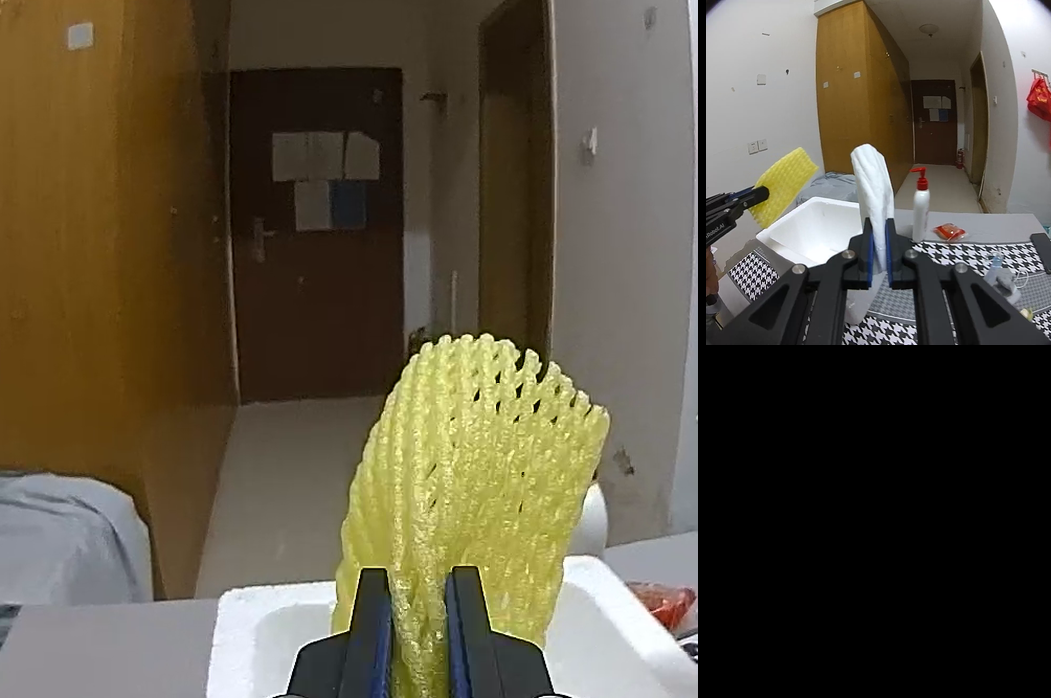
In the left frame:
Which of the two, the spot at [125, 316] or the white foam box @ [633, 655], is further from the camera? Answer in JSON.

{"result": "spot at [125, 316]"}

need distance the spot at [260, 85] to the white foam box @ [633, 655]
In metres, please. No need to be exact. Answer in JSON.

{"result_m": 3.9}

Between the spot at [527, 333] and the spot at [322, 527], which is further from where the shot was taken? Answer in JSON.

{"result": "spot at [527, 333]"}

Looking at this photo, is the spot at [681, 74] or the spot at [260, 85] farther from where the picture was taken? Answer in JSON.

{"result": "spot at [260, 85]"}

How far is the spot at [40, 362] from where the picture was taken (metres)? No need to be exact. Answer in JSON.

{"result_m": 1.3}

Estimate how far from the lens the spot at [677, 337] is. In metres, please. No need to be exact. Answer in JSON.

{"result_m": 1.4}

Distance between the spot at [681, 74] and the spot at [677, 337] please
In metres, please. No need to be exact. Answer in JSON.

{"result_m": 0.7}

Find the real distance, not the image one, between the spot at [527, 333] and the spot at [40, 362]. In metres, please. No need to be exact. Answer in JSON.

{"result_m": 2.0}

